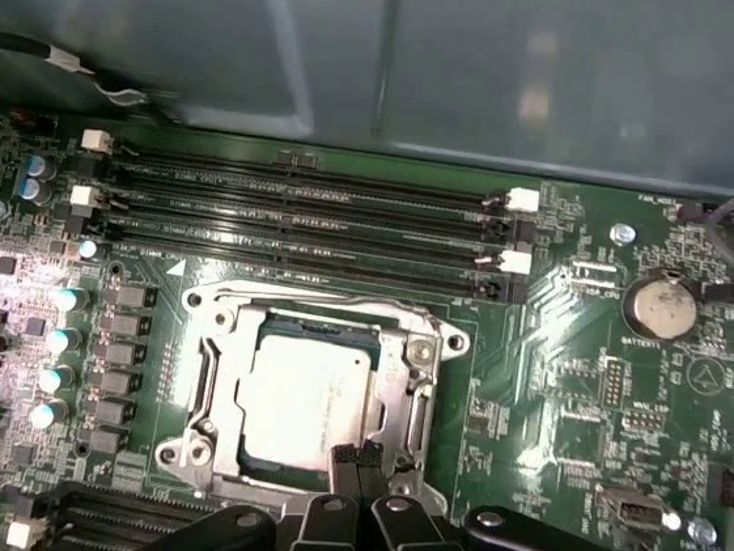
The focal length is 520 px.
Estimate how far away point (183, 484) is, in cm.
18.3
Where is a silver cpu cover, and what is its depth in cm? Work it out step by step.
Location: (275, 398)
Edge pixels: (195, 380), (431, 419)
Apparent span = sqrt((431 - 195)**2 + (419 - 380)**2) = 239 px
Real span ~ 8.2 cm
Depth = focal length * real span / apparent span = 520 * 8.2 / 239 = 17.8 cm
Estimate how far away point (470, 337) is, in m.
0.18
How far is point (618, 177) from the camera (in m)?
0.18
